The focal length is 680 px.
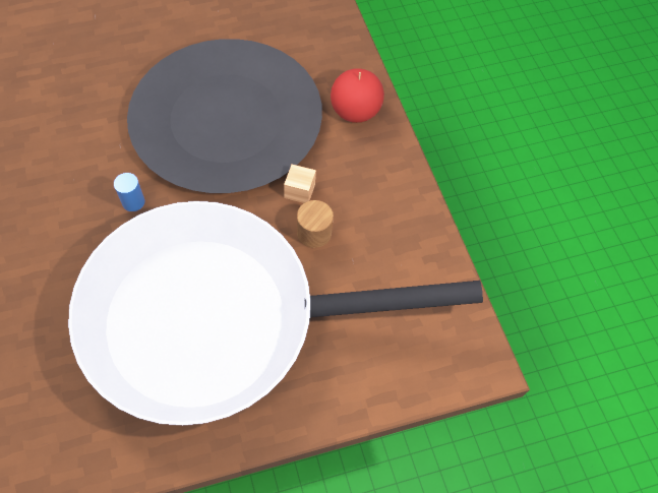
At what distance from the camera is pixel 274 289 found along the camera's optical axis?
2.374 feet

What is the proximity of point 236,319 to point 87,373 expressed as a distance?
158 millimetres

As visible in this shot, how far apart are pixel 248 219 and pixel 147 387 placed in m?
0.20

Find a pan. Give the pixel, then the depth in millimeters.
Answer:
(206, 311), 708 millimeters

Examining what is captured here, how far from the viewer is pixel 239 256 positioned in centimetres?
74.0

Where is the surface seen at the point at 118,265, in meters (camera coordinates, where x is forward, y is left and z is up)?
(0.712, 0.225, -0.021)

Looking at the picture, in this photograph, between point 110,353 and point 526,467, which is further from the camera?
point 526,467

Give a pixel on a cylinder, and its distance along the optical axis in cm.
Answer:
[314, 224], 72.3 cm

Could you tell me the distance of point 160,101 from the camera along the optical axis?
32.65 inches

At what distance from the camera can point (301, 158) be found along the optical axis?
79.1 centimetres

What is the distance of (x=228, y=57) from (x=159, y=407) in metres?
0.46

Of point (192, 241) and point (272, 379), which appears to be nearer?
point (272, 379)

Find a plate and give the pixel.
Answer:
[224,116]

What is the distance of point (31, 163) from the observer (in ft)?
2.59

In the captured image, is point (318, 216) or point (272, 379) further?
point (318, 216)

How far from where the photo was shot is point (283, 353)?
0.67 m

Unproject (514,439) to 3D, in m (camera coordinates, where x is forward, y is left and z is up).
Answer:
(1.286, -0.344, -0.361)

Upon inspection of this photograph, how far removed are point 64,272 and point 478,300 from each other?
0.44 metres

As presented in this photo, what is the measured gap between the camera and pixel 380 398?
26.68 inches

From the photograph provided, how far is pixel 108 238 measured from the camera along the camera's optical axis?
2.286 feet
